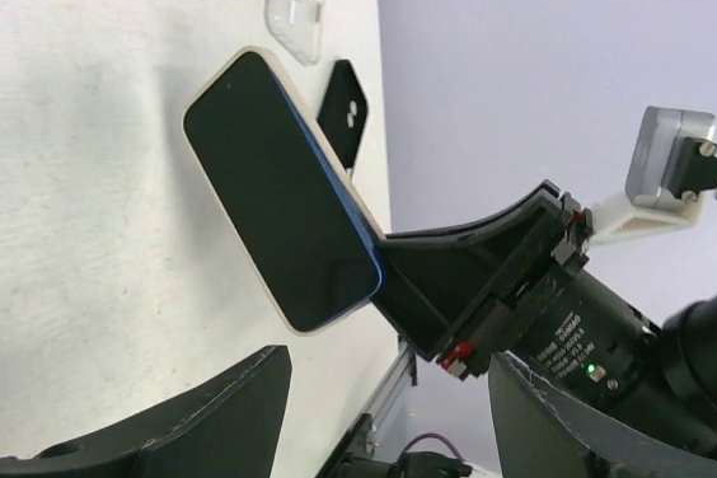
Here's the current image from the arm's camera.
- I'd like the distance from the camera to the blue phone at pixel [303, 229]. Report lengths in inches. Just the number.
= 10.2
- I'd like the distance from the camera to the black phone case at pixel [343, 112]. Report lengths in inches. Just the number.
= 20.4
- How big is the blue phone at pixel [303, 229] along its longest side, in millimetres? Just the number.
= 140
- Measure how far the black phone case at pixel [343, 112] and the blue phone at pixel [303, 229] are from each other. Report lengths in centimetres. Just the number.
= 30.4
